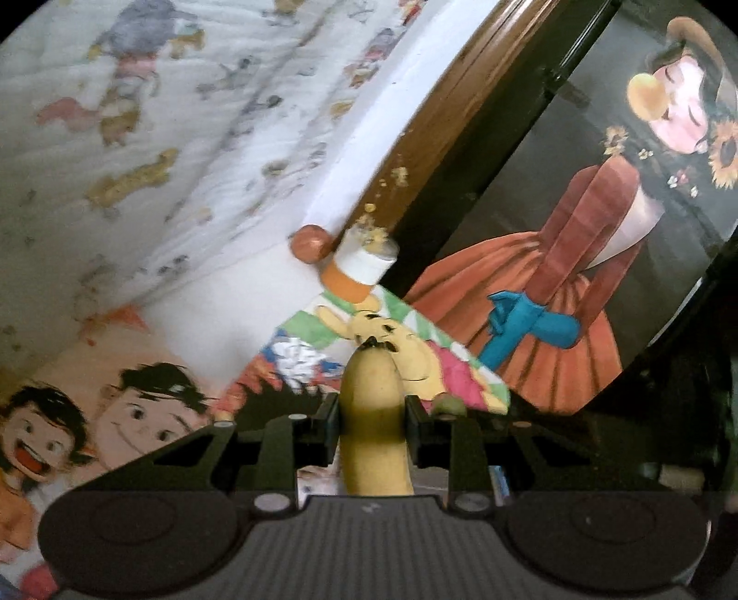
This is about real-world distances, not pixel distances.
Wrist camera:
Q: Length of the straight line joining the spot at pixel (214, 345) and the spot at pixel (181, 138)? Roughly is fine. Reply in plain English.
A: 205 mm
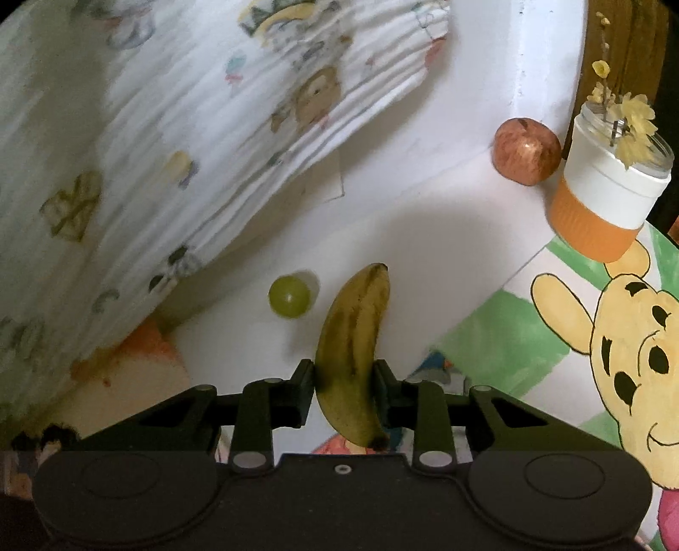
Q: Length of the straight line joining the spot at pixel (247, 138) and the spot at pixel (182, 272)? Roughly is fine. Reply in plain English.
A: 78 mm
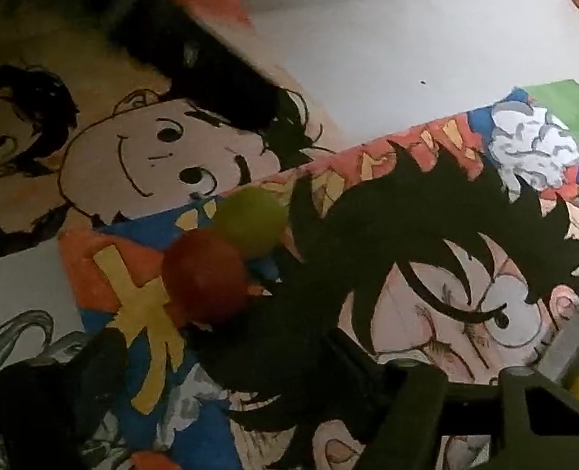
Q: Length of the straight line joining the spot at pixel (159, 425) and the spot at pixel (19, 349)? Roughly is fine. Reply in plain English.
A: 55 mm
